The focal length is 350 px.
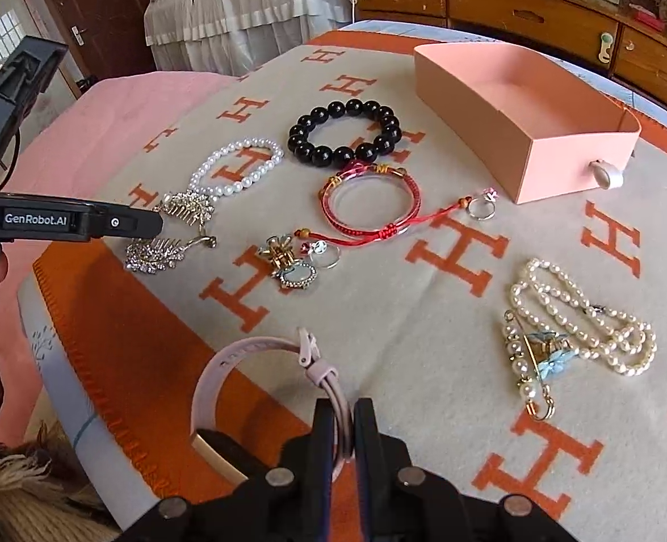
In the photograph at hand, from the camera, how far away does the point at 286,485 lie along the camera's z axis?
7.1 centimetres

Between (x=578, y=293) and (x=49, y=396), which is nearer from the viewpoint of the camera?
(x=578, y=293)

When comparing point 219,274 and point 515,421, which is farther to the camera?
point 219,274

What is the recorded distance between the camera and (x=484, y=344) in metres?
0.147

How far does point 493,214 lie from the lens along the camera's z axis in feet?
0.623

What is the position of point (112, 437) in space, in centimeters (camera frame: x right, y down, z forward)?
(-12.6, 8.8, 14.8)

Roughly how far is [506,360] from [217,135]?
0.308 m

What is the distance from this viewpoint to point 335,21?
1061 mm

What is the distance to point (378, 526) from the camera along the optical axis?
0.061 meters

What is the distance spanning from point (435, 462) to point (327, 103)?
0.999ft

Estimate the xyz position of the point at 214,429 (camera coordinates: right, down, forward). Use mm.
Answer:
(-51, 66, 130)

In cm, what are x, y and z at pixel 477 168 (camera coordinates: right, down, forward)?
(9.7, -7.3, 21.9)

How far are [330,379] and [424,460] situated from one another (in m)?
0.055

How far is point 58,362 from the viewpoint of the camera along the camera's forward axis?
0.187 m

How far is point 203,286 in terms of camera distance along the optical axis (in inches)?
7.80

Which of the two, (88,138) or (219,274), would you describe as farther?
(88,138)

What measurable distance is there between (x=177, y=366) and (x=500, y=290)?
0.175 metres

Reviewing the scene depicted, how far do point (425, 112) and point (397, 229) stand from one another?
146 mm

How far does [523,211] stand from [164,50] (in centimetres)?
232.6

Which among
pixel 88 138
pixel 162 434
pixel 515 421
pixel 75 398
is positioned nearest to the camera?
pixel 515 421

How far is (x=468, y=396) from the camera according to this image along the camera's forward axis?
0.135 metres

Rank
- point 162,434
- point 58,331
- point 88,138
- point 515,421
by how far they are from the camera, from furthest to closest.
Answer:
point 88,138 > point 58,331 > point 162,434 > point 515,421

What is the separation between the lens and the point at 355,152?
23.1cm
